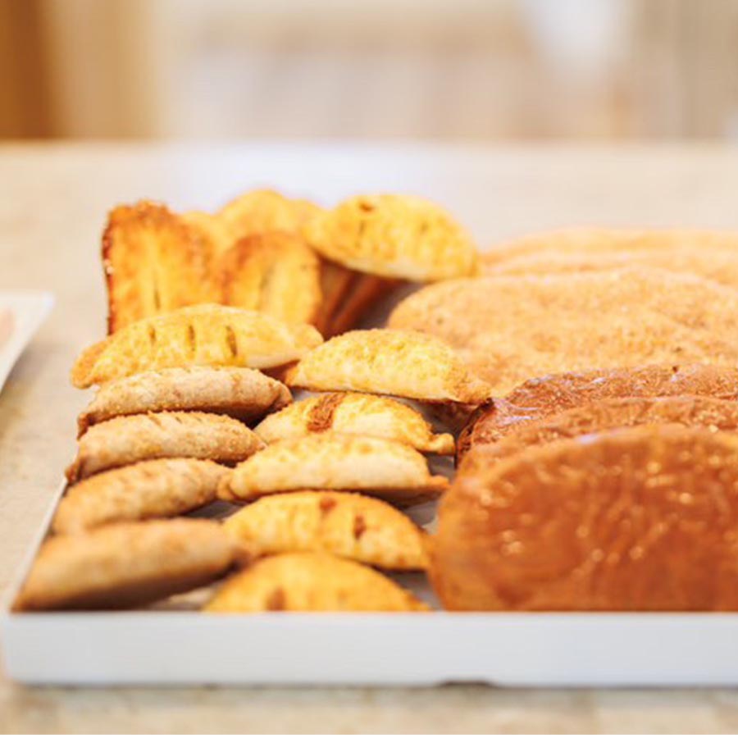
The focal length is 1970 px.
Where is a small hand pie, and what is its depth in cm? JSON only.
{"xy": [194, 344], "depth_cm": 93.5}
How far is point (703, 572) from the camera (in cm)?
75.0
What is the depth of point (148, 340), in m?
0.938
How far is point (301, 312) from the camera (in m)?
1.057
